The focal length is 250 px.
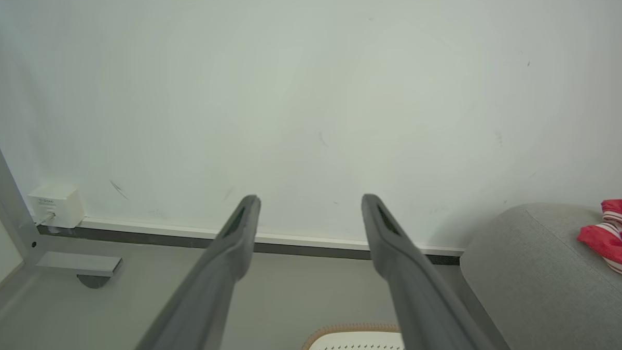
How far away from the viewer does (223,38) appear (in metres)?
0.472

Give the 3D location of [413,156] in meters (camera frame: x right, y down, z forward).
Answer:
(0.250, -0.044, 0.625)

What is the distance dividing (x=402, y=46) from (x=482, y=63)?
179 millimetres

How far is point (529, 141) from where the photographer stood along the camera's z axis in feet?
2.065

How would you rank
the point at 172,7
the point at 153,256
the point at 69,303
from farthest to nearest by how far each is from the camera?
the point at 153,256 → the point at 69,303 → the point at 172,7

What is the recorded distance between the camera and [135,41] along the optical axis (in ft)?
1.508

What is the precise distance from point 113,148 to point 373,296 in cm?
73.9

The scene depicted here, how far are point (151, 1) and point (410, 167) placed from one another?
639 mm

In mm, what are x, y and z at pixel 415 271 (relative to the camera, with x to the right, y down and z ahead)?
(28, 26, 68)

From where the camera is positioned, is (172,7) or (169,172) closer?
(172,7)

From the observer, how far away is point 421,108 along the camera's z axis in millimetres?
567

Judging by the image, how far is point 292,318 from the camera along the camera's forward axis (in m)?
0.583

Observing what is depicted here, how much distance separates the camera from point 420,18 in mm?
483

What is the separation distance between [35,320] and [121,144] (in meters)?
0.407

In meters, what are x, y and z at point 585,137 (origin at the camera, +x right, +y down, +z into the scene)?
(0.706, -0.097, 0.635)

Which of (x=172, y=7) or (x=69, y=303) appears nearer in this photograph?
(x=172, y=7)

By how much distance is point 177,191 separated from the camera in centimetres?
61.9

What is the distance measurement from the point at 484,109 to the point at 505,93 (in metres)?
0.051

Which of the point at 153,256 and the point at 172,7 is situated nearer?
the point at 172,7

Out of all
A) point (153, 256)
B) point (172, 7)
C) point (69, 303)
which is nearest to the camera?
point (172, 7)

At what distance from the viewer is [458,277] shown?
28.88 inches

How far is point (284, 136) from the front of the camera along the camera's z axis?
0.573m

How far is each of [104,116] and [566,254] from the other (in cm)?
94.9
